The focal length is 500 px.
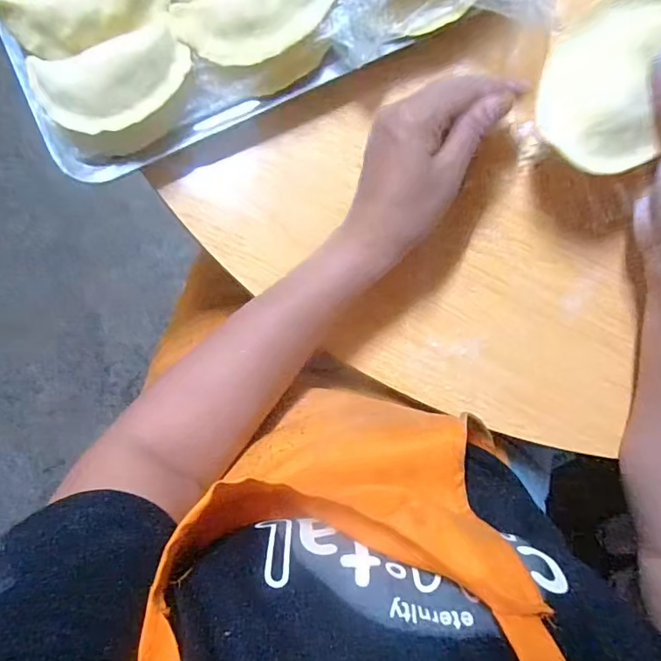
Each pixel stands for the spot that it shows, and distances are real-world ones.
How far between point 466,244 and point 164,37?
0.251 m

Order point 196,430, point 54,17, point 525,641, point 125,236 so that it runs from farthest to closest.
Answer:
point 125,236
point 54,17
point 196,430
point 525,641

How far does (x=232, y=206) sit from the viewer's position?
396 millimetres

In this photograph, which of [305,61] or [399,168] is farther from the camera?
[305,61]

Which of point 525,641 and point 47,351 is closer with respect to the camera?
point 525,641

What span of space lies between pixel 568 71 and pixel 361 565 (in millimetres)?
306

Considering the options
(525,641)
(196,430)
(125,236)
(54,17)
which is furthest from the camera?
(125,236)

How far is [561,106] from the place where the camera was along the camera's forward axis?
1.072 ft

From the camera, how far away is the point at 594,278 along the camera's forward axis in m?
0.386

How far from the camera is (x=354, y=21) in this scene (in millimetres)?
352

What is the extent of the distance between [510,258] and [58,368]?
1092 millimetres

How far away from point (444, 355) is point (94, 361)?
40.01 inches

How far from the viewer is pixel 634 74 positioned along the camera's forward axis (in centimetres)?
31.5

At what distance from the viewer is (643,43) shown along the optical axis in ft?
1.024

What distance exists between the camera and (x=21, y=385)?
1.136 m

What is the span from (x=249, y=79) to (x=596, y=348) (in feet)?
1.029

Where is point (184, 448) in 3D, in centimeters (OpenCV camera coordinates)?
(-8.9, 7.2, 29.4)

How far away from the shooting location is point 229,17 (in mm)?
340

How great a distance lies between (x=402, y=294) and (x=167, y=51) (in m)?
0.230

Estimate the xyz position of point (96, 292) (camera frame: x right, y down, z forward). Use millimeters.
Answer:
(-554, -88, 1161)

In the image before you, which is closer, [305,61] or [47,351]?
[305,61]

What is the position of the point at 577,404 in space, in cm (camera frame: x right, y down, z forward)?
(18.3, 5.7, 38.4)

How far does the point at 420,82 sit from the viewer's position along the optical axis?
39.5 centimetres
